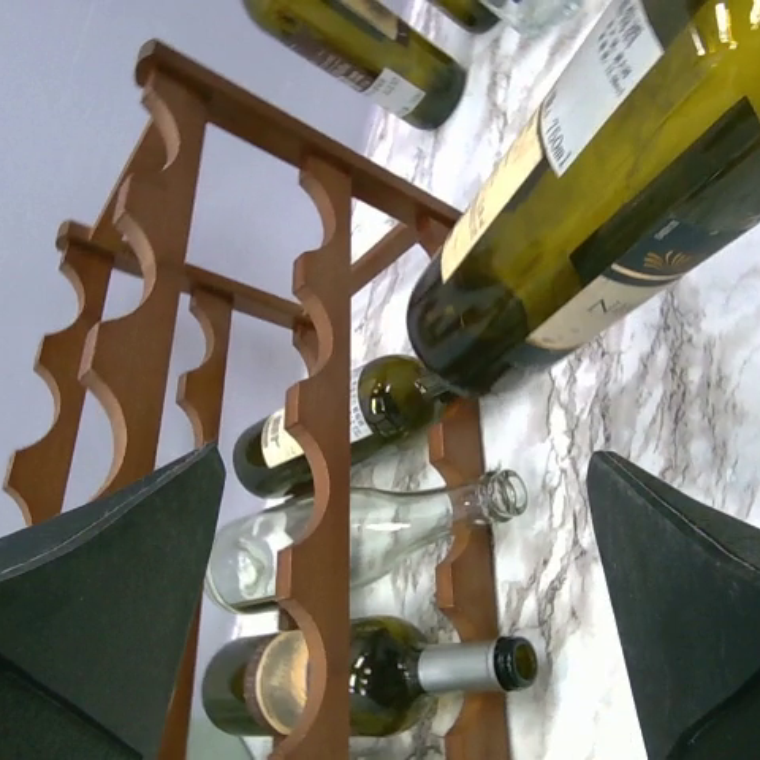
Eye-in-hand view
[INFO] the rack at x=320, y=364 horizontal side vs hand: Left
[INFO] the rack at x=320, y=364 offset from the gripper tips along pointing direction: 17.6 centimetres
